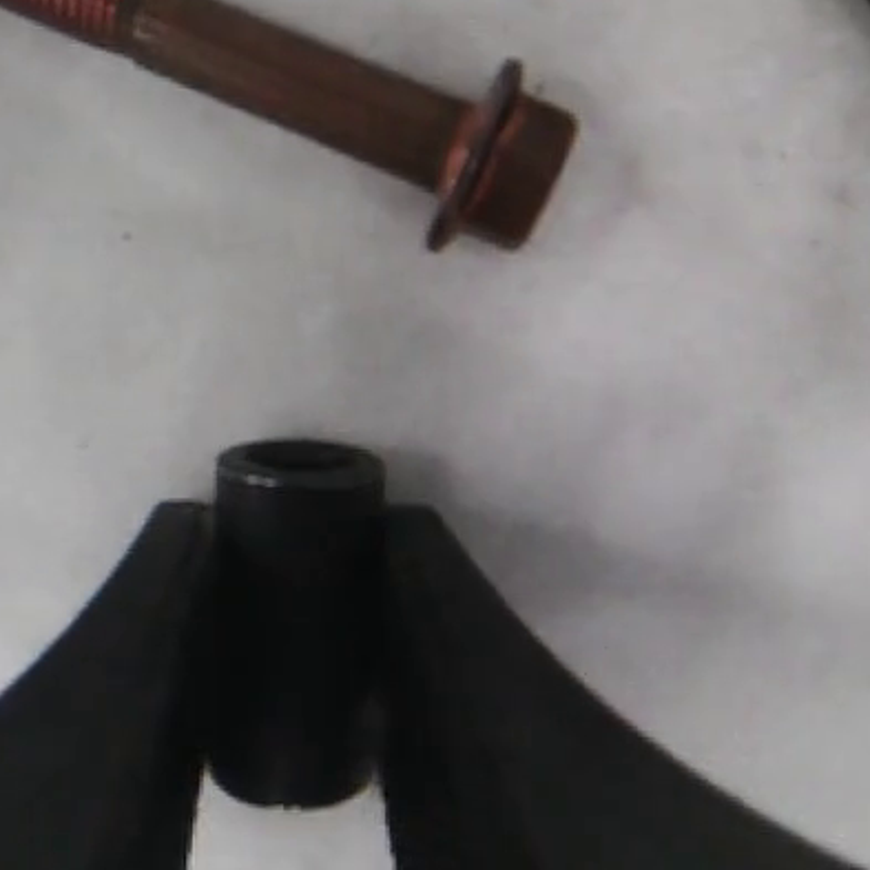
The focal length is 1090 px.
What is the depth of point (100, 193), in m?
0.122
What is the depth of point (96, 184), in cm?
12.2
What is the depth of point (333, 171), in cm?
11.9
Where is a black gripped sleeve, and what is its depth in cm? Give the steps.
Position in the image: (299, 647)
Edge pixels: (291, 809), (301, 439)
Size in pixels = sqrt((301 - 291)^2 + (809 - 439)^2) = 370 px
True size ≈ 3.6 cm
Depth = focal length * true size / size in pixels = 1090 * 3.6 / 370 = 10.6 cm
